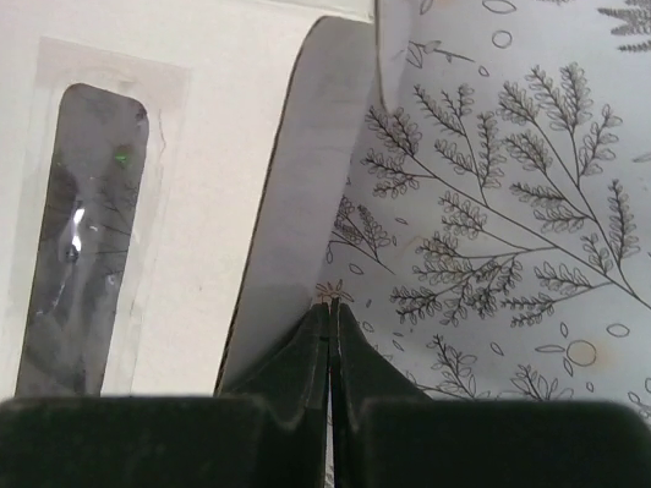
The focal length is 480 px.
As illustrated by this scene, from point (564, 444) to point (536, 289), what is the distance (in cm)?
14.5

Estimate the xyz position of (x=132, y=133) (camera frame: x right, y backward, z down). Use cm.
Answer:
(-6.3, -15.8, -3.6)

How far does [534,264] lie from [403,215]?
0.164ft

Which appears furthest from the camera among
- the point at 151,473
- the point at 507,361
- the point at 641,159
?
the point at 507,361

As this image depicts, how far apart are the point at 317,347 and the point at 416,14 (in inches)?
5.23

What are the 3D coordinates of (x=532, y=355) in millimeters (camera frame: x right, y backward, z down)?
(73, -167, 39)

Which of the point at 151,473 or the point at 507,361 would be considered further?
the point at 507,361

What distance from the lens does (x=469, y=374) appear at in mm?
177

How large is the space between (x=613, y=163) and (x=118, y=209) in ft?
0.538

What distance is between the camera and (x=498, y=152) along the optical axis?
0.547ft

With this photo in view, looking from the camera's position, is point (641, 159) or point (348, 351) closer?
point (348, 351)

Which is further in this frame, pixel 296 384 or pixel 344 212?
pixel 344 212

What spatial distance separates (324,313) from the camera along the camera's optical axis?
0.131 meters

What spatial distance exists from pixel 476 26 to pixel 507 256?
8.1 centimetres

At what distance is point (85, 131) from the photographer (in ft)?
0.561

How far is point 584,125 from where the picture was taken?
15.4 cm

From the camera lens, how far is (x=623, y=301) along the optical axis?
0.153 meters

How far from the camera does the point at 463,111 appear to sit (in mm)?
171

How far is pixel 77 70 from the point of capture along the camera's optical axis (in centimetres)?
17.0

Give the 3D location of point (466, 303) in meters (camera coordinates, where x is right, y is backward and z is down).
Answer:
(0.052, -0.176, 0.022)

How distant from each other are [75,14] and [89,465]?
18.0 centimetres

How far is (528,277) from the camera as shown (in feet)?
0.543

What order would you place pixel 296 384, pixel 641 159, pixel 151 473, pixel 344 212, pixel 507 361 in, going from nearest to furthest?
pixel 151 473 < pixel 296 384 < pixel 641 159 < pixel 507 361 < pixel 344 212
